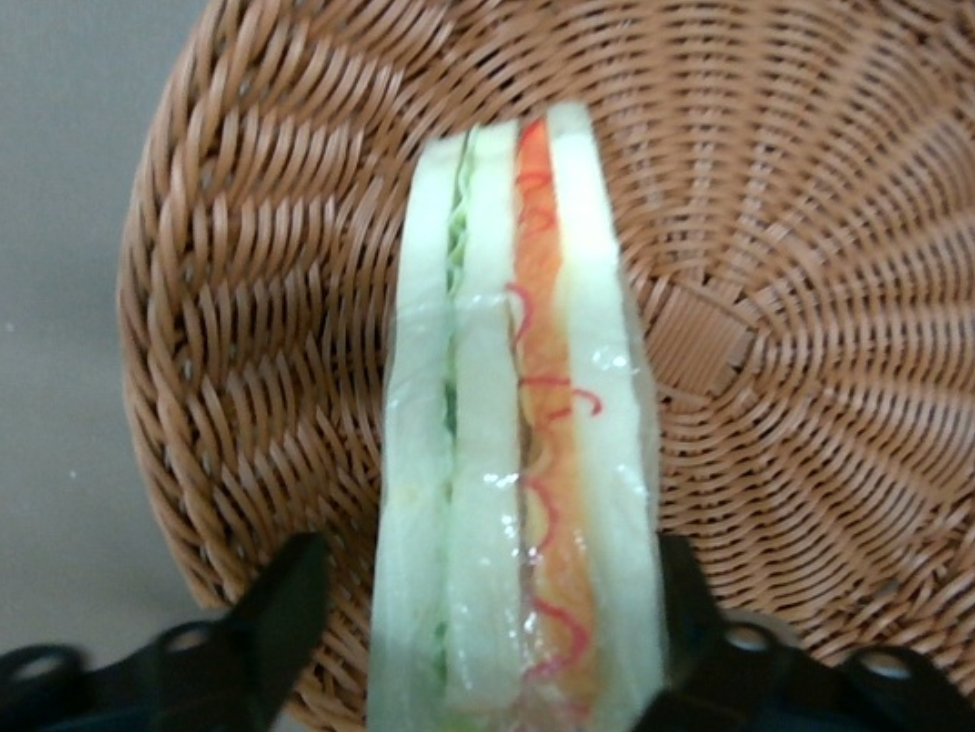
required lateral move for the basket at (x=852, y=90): right
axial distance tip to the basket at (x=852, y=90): 2.2 in
